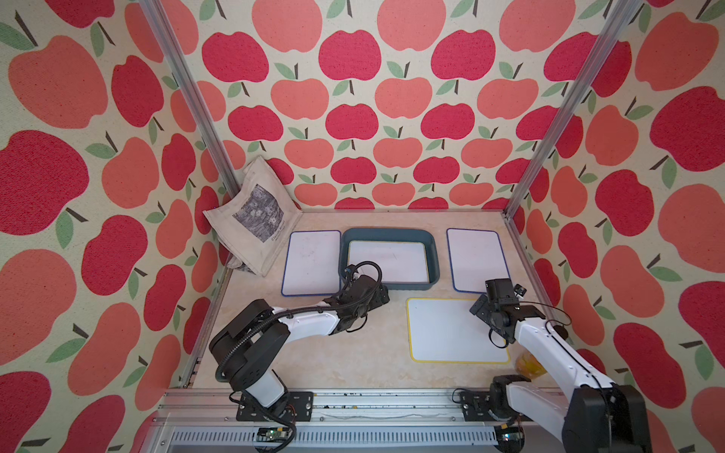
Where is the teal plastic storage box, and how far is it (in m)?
(398, 234), 1.068 m
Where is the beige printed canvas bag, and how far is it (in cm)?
(252, 228), 104.1 cm
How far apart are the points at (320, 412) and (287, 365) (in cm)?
16.2
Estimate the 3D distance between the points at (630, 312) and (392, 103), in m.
0.891
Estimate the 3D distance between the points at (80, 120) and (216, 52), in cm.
42.6
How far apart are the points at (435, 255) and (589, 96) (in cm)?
67.3
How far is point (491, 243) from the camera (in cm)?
113.1
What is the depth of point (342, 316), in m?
0.644
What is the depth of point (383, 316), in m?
0.922
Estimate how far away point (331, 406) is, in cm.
76.9
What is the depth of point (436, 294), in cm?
97.7
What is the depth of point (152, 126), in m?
0.724
